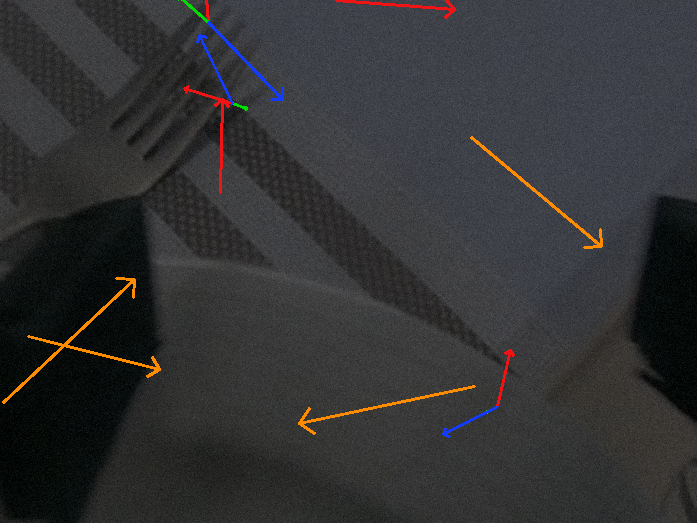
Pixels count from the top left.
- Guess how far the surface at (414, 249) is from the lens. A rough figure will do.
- Depth: 16 centimetres.
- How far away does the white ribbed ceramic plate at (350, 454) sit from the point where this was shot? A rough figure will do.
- Maybe 11 centimetres.
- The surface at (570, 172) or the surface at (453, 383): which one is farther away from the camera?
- The surface at (570, 172) is farther.
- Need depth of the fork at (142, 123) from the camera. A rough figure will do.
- I'd say 16 centimetres.
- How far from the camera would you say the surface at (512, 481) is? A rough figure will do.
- Approximately 11 centimetres.
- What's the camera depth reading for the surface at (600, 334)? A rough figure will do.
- Maybe 15 centimetres.
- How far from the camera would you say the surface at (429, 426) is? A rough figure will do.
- 11 centimetres, roughly.
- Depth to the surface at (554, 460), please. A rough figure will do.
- It's roughly 11 centimetres from the lens.
